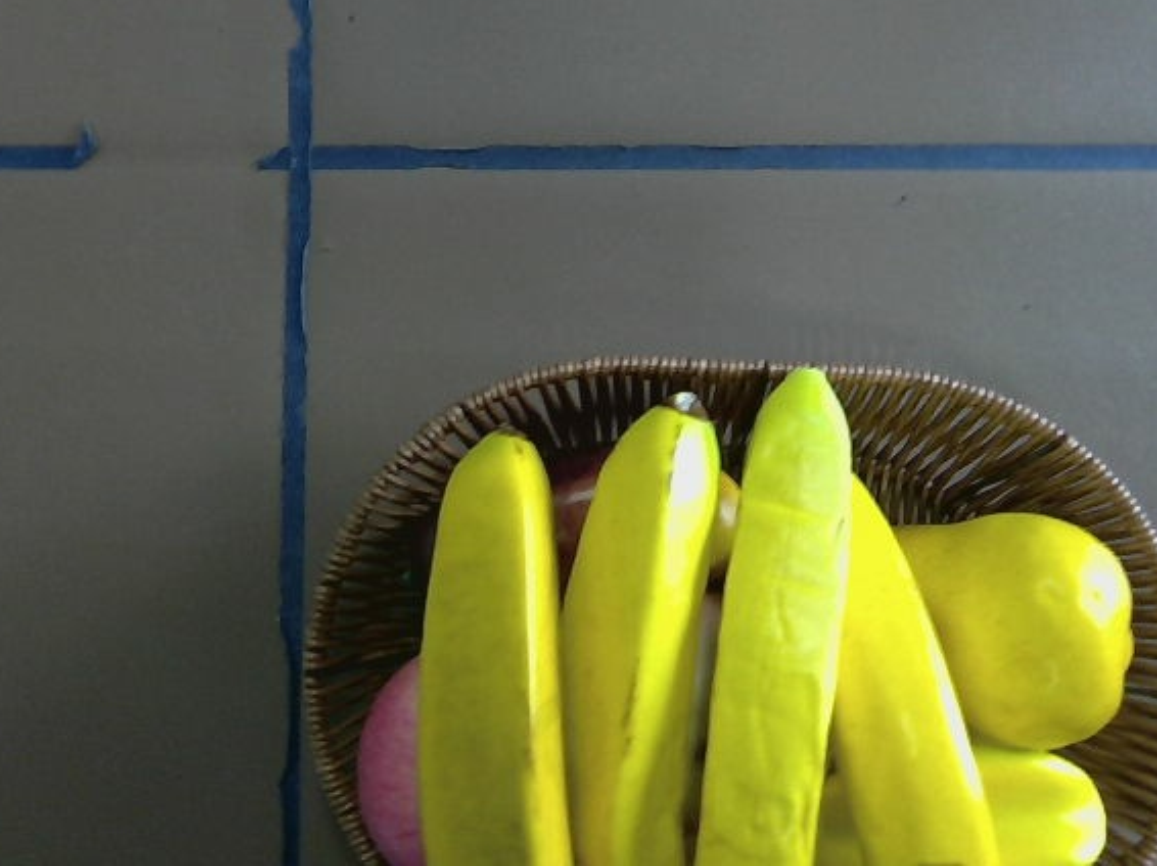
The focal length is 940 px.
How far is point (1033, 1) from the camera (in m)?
0.376
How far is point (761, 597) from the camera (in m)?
0.272
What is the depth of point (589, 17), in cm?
38.3
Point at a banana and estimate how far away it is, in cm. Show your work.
Pixel: (632, 605)
Edge pixels: (563, 623), (697, 635)
Span in pixels = √((697 - 563)² + (635 - 623)²) = 135 px
True span ≈ 4.0 cm
Depth = focal length × true span / span in pixels = 940 × 4.0 / 135 = 27.9 cm
